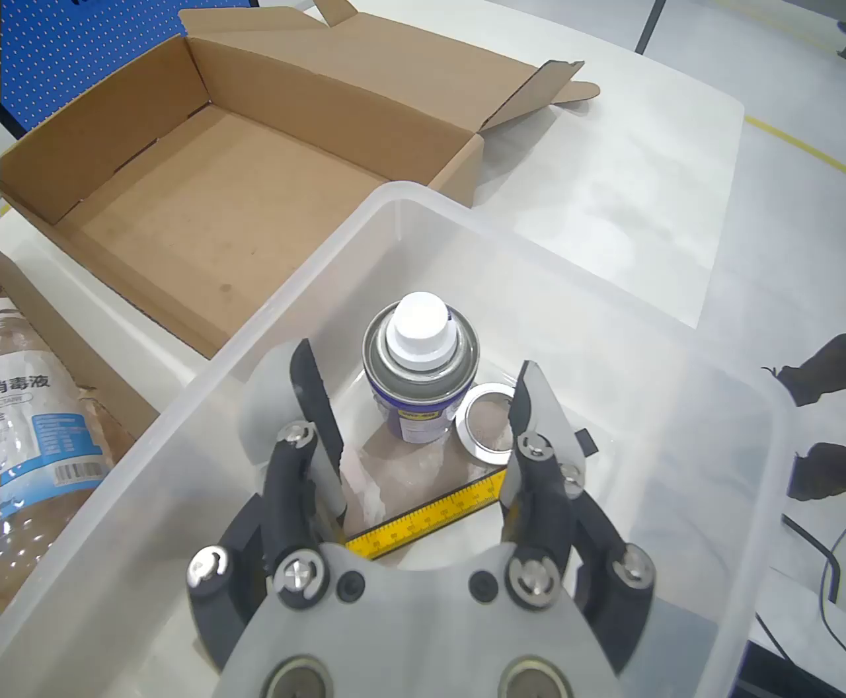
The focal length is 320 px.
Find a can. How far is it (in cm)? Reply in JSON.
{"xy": [418, 403], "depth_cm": 11.0}
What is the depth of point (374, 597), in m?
0.057
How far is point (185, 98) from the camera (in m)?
0.298
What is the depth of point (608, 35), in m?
1.947
